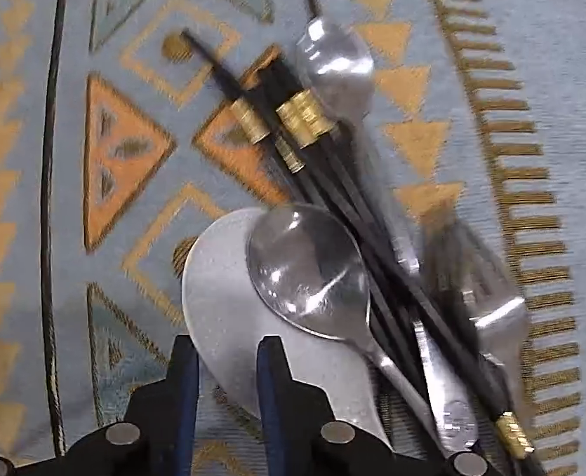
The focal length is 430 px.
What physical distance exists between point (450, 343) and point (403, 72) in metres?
0.115

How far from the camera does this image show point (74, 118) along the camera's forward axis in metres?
0.177

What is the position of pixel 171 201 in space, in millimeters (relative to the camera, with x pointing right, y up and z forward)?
(-49, 15, 169)

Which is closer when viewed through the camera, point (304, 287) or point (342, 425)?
point (342, 425)

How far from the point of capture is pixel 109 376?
0.155m

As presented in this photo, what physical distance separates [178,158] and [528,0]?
0.207 m

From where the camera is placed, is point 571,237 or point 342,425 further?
point 571,237

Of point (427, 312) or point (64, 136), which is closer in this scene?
point (427, 312)

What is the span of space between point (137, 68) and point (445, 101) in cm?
14.1

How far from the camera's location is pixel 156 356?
0.515ft

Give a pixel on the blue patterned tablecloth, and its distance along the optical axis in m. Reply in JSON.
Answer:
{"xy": [567, 93], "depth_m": 0.177}

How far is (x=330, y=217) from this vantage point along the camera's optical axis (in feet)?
0.525

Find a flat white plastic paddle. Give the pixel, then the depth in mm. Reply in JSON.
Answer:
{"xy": [222, 298], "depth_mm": 158}

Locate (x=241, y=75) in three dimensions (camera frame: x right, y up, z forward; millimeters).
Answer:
(-21, 72, 180)

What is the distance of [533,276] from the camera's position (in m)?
0.161

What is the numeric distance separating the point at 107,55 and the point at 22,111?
52 mm

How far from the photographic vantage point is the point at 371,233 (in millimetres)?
157

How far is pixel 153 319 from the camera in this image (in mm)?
160

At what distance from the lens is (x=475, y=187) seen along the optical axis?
16.8cm
